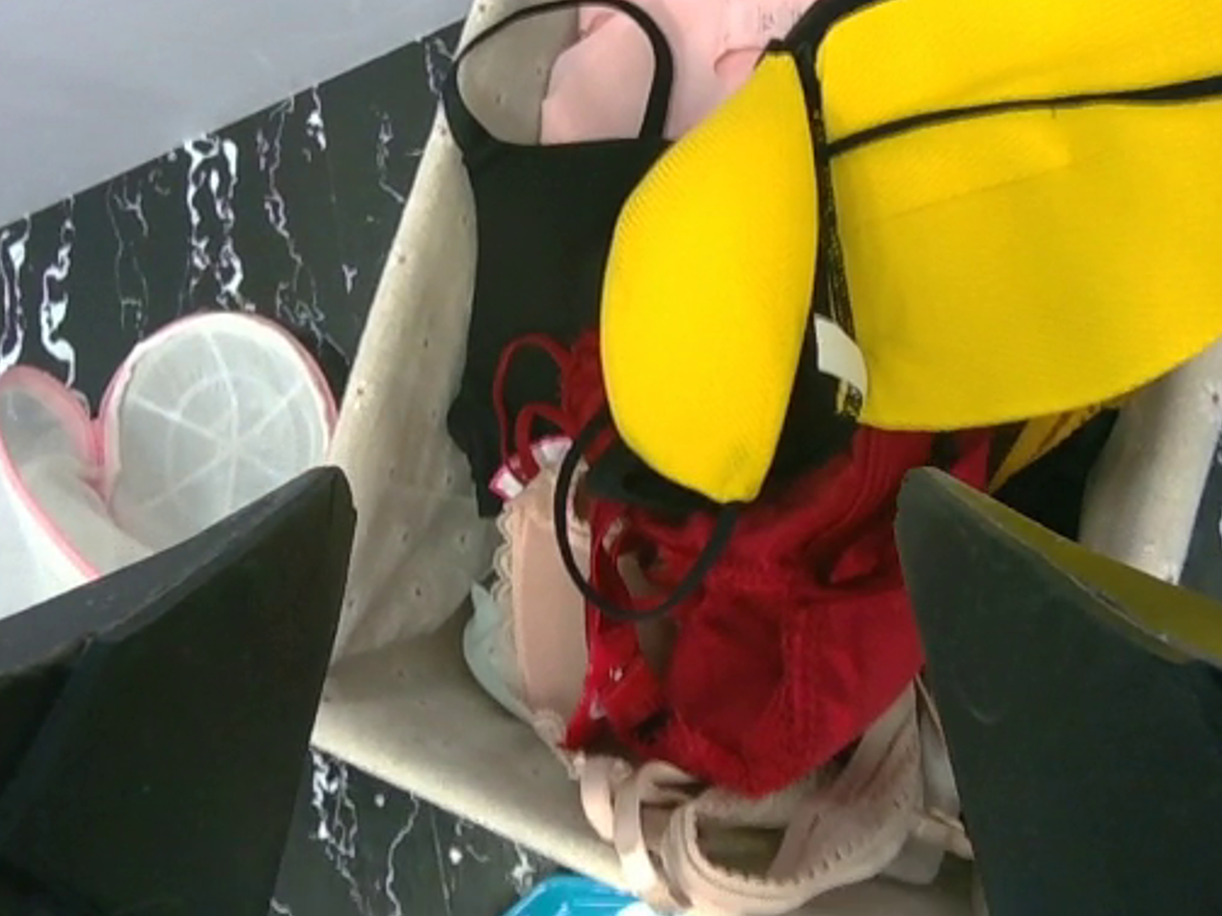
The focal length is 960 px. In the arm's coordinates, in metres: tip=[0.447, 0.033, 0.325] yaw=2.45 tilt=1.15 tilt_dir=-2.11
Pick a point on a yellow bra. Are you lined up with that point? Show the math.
Yellow bra: at (1009, 207)
Where the gripper would land if it went straight down: (766, 537)
Error right in the picture ≈ 0.070 m
Error up in the picture ≈ 0.081 m
Picture right, in the arm's axes = (cos(yaw), sin(yaw)) = (cos(2.45), sin(2.45)) = (-0.770, 0.638)
Picture up, in the arm's axes = (-sin(yaw), cos(yaw)) = (-0.638, -0.770)
Move = error right · picture right + error up · picture up = 0.070 · (-0.770, 0.638) + 0.081 · (-0.638, -0.770) = (-0.106, -0.018) m
Goal = tip + move = (0.447, 0.033) + (-0.106, -0.018) = (0.341, 0.015) m
Distance to move = √((-0.106)² + (-0.018)²) = 0.108 m
Lined up (within 0.02 m)? 0.108 ≥ 0.02, so no
